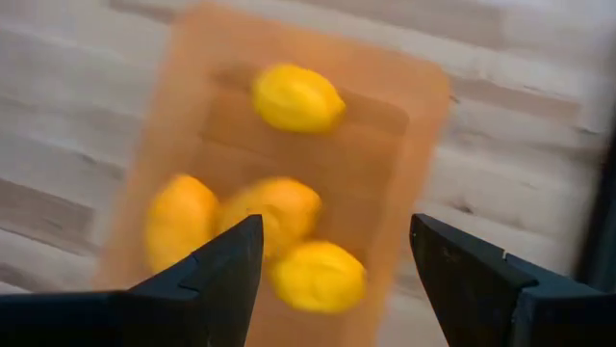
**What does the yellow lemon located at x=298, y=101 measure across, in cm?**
4.6

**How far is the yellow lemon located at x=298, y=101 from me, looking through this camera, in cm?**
22.0

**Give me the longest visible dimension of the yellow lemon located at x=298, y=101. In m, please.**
0.068

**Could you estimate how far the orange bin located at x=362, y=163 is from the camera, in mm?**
259

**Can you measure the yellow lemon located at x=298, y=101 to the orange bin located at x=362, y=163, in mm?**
77

